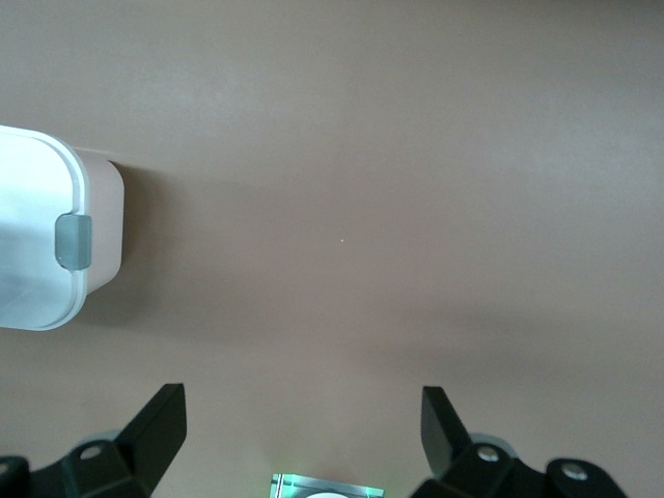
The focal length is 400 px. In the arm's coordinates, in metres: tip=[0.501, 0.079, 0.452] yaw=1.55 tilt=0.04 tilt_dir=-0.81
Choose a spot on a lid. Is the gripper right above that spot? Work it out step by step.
Lid: at (45, 220)
Spot straight below the gripper: (333, 246)
Offset right in the image ≈ -0.326 m
Offset up in the image ≈ 0.055 m
Image right, in the arm's axes = (cos(yaw), sin(yaw)) = (cos(1.55), sin(1.55)) = (0.021, 1.000)
Image up, in the arm's axes = (-sin(yaw), cos(yaw)) = (-1.000, 0.021)
Move = offset right × image right + offset up × image up = -0.326 × (0.021, 1.000) + 0.055 × (-1.000, 0.021) = (-0.062, -0.325) m
New position = tip + move = (0.501, 0.079) + (-0.062, -0.325) = (0.439, -0.246) m
Length of the move = √((-0.062)² + (-0.325)²) = 0.331 m
Lined up (within 0.02 m)? 0.331 ≥ 0.02, so no
